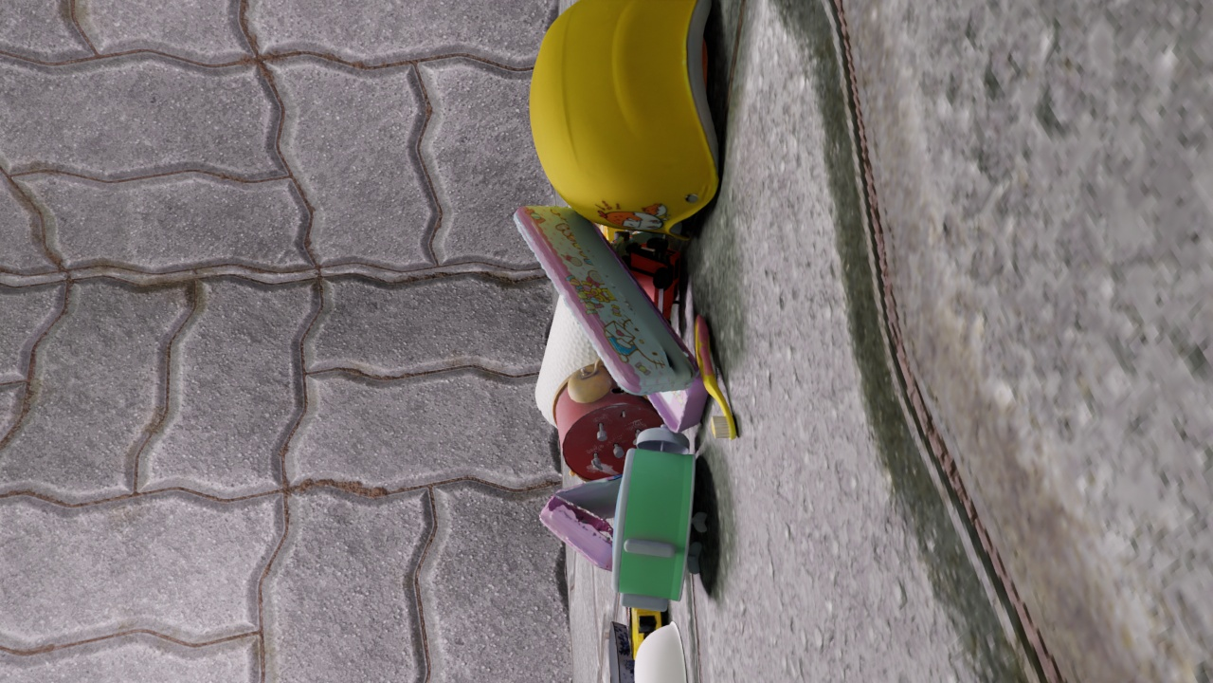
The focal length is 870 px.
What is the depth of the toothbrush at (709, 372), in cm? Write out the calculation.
Edge pixels: (699, 314), (726, 439)
Actual size parallel to the image plane: about 9.7 cm
Size in the image = sqrt((726 - 699)^2 + (439 - 314)^2) = 128 px
Distance = focal length * actual size / size in the image = 870 * 9.7 / 128 = 65.9 cm
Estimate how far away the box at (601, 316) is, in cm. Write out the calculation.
Edge pixels: (545, 206), (692, 426)
Actual size parallel to the image plane: about 22.4 cm
Size in the image = sqrt((692 - 545)^2 + (426 - 206)^2) = 265 px
Distance = focal length * actual size / size in the image = 870 * 22.4 / 265 = 73.5 cm
